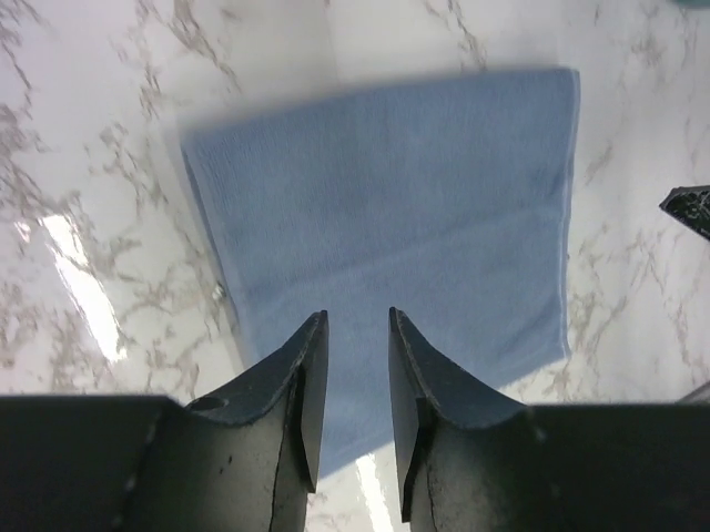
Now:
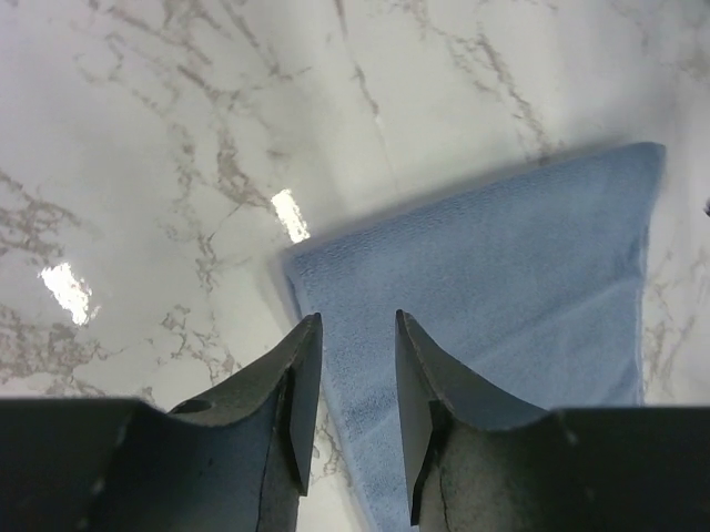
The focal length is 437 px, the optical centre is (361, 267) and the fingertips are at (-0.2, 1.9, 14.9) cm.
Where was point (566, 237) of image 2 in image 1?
[476, 154]
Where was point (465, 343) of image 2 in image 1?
[364, 242]
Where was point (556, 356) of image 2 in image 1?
[465, 274]
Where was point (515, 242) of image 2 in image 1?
[419, 150]
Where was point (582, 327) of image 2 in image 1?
[496, 250]
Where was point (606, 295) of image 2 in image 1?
[521, 221]
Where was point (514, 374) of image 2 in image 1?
[418, 283]
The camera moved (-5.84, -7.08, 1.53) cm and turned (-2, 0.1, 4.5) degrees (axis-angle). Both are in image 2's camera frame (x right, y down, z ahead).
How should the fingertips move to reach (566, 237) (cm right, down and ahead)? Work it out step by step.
Match in image 1: (476, 154)
Lens distortion: small
Without the rotation = (476, 154) rotated by (2, -0.1, -4.5) degrees = (466, 129)
Parallax in y = 129 − 237 = -108 px
Pixels from centre = 129 − 267 = -138 px
Depth = (focal length × move down − pixels from centre × move ahead) / parallax = (437 × (-7.08) − (-138) × 1.53) / (-108) = (-3093.96 − (-211.14)) / (-108) = -2882.82 / (-108) = 26.7 cm
Right of the camera = (x − centre x) × depth / focal length = (566 − 361) × 26.7 / 437 = 12.5 cm
Down from the camera = (y − centre y) × depth / focal length = (237 − 267) × 26.7 / 437 = -1.8 cm
From the fingertips = (right, down, depth) − fingertips = (12.5, -1.8, 26.7) − (-0.2, 1.9, 14.9) = (12.7, -3.7, 11.8) cm
Between the fingers? no
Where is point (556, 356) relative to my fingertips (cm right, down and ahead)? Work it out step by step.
Match in image 1: (465, 274)
Lens distortion: small
Without the rotation = (465, 274) rotated by (2, -0.1, -4.5) degrees = (464, 251)
Parallax in y = 251 − 356 = -105 px
Pixels from centre = 251 − 267 = -16 px
Depth = (focal length × move down − pixels from centre × move ahead) / parallax = (437 × (-7.08) − (-16) × 1.53) / (-105) = (-3093.96 − (-24.48)) / (-105) = -3069.48 / (-105) = 29.2 cm
Right of the camera ≈ 13.2 cm
Down from the camera ≈ 6.0 cm
From the fingertips = (right, down, depth) − fingertips = (13.2, 6.0, 29.2) − (-0.2, 1.9, 14.9) = (13.4, 4.1, 14.3) cm
Between the fingers? no
